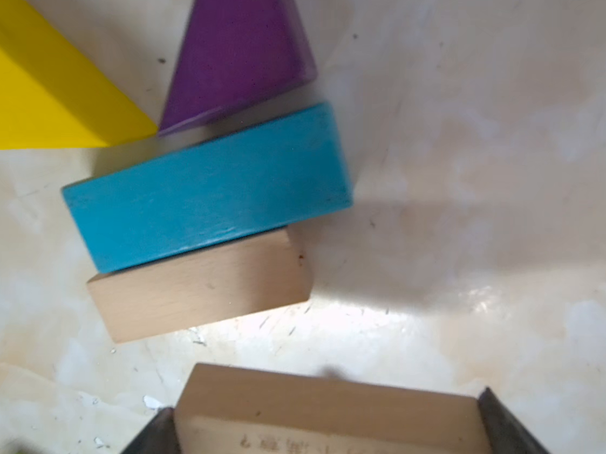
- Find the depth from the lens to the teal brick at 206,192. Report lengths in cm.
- 11.1 centimeters or so.
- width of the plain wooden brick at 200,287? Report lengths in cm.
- I'd estimate 2.5 centimeters.
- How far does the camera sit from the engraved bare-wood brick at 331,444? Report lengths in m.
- That's 0.085 meters.
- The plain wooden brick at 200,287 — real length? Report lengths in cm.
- Roughly 7.7 centimeters at its longest.
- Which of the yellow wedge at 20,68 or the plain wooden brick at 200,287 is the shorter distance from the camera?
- The yellow wedge.
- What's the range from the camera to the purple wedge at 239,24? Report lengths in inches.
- Around 3.4 inches.
